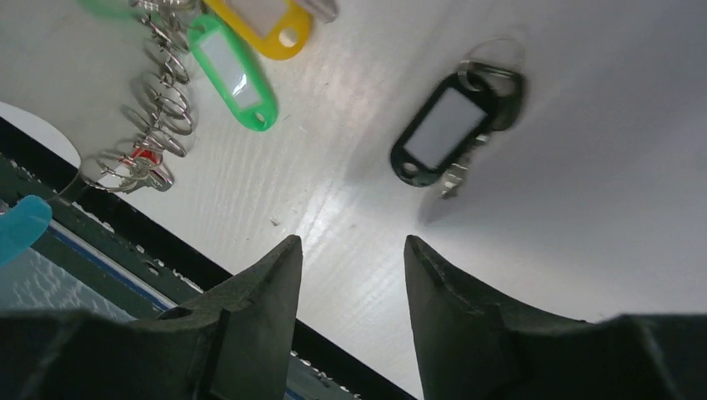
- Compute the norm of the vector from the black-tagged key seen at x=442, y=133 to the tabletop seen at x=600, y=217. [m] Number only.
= 0.061
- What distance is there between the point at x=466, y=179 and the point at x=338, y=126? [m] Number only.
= 0.053
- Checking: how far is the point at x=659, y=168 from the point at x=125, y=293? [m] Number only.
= 0.378
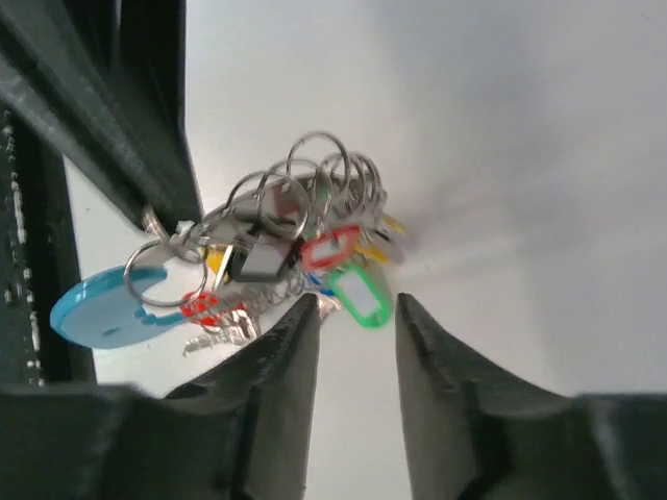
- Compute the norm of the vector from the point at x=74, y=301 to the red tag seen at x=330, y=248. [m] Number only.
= 0.076
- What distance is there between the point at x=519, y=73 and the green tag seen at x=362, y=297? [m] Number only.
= 0.173
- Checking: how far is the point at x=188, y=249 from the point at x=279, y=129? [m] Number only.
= 0.201
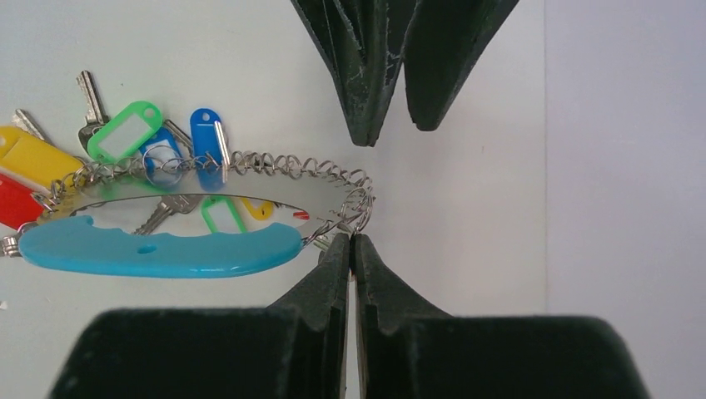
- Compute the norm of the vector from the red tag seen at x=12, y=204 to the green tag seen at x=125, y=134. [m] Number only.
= 0.069
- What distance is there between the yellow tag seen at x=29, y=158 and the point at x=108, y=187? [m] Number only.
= 0.040
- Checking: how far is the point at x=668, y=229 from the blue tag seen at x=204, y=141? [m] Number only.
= 0.558
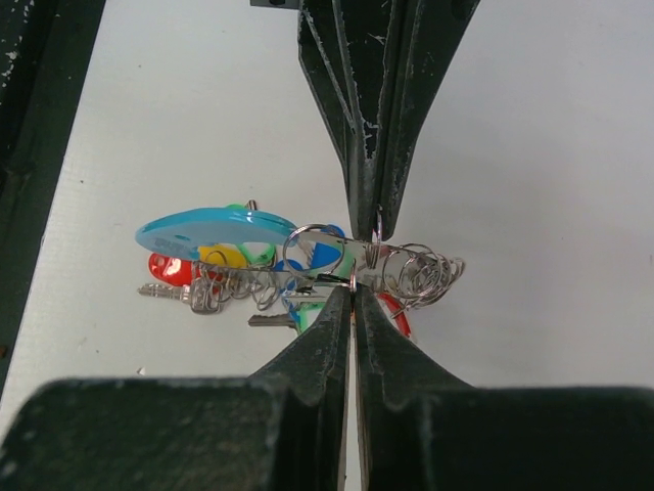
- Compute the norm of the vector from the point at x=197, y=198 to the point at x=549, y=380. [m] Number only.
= 0.321
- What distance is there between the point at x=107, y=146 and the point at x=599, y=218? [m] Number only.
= 0.438
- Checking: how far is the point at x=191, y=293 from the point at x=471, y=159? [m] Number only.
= 0.265
